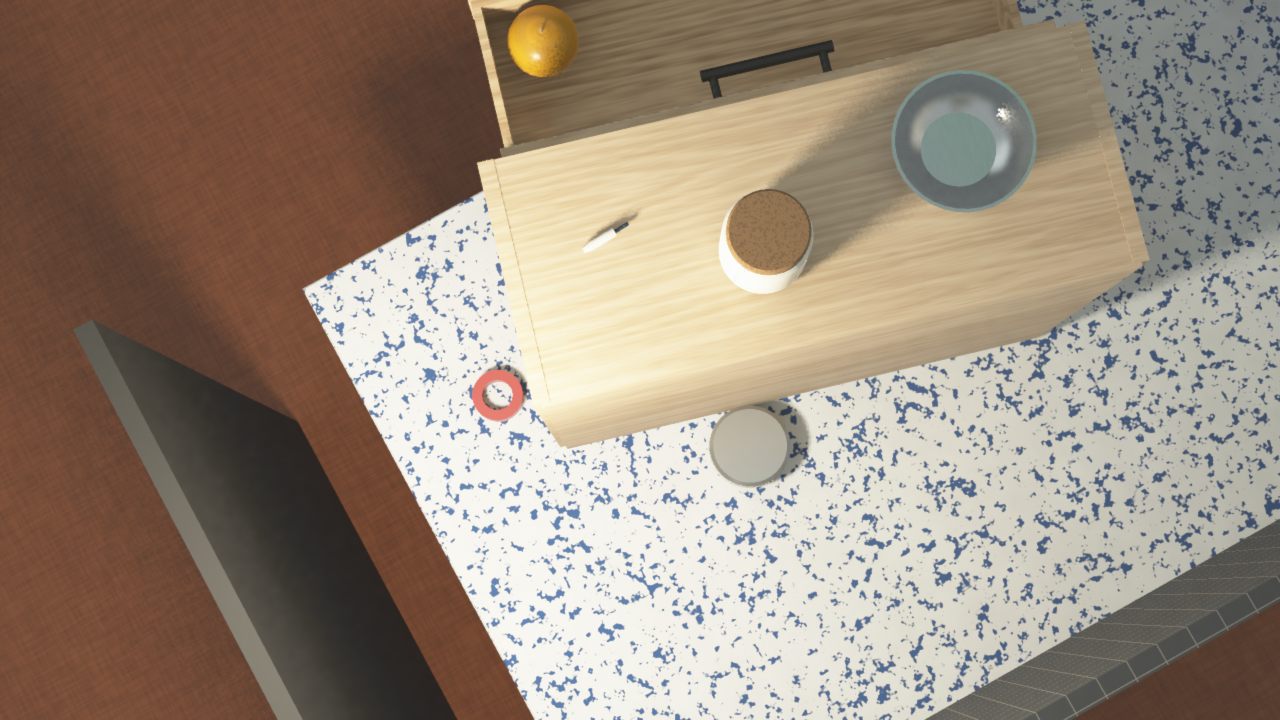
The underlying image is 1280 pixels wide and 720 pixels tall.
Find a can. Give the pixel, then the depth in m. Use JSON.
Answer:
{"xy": [749, 446], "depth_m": 2.117}

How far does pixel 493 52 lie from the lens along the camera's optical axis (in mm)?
1911

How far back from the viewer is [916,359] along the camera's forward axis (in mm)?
2078

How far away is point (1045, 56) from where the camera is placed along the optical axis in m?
1.725

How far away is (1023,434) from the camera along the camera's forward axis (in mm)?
2151

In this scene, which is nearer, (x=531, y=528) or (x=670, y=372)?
(x=670, y=372)

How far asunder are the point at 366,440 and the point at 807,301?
140.2 cm

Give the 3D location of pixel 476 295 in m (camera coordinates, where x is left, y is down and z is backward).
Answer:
(0.175, -0.069, -2.174)

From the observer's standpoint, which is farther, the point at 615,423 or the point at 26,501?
the point at 26,501

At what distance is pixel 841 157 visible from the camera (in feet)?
5.631

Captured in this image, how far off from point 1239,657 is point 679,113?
159.3cm

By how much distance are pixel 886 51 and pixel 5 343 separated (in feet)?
5.336

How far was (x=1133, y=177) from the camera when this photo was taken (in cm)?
218.3

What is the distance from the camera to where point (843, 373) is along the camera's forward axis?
2.039m

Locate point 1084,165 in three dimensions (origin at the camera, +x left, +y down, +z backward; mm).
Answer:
(-375, -164, -1714)

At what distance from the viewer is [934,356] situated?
82.42 inches

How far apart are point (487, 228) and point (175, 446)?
1.390 ft

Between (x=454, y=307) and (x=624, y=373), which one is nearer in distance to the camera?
(x=624, y=373)
